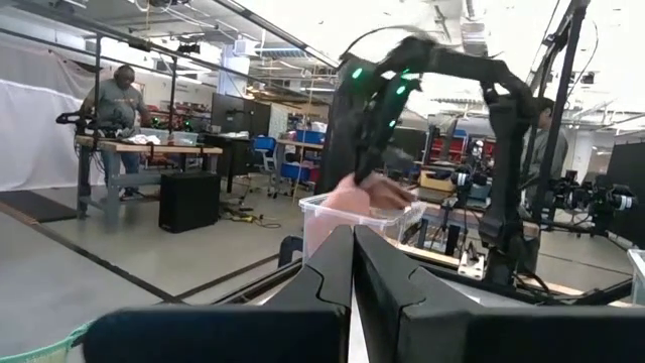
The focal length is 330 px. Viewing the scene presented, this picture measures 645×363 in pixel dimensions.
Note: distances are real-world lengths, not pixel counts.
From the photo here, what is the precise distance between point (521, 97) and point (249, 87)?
5664 millimetres

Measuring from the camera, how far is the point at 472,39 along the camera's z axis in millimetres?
4197

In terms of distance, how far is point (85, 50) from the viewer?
4626 millimetres

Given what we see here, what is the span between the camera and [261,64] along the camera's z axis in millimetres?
5722

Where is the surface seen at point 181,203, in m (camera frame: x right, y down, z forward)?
(-1.551, 0.204, 3.537)

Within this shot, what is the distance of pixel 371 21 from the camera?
440.1cm

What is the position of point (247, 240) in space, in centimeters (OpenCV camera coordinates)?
(-85.5, 62.1, 361.7)

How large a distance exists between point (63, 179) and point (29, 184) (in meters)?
0.373

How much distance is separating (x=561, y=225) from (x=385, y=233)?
57.97 inches

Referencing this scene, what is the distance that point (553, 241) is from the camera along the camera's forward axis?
11.741 ft

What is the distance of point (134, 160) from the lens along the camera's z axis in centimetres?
383.9

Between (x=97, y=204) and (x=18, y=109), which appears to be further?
(x=18, y=109)

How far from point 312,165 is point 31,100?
399.2 centimetres

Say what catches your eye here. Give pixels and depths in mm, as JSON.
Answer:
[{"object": "person", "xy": [116, 96], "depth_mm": 3900}]

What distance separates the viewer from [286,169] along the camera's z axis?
5.991 metres

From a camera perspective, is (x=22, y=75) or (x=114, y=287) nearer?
(x=114, y=287)

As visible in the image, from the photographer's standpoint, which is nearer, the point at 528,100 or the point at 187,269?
the point at 528,100

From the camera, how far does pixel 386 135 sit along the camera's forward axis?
0.588m
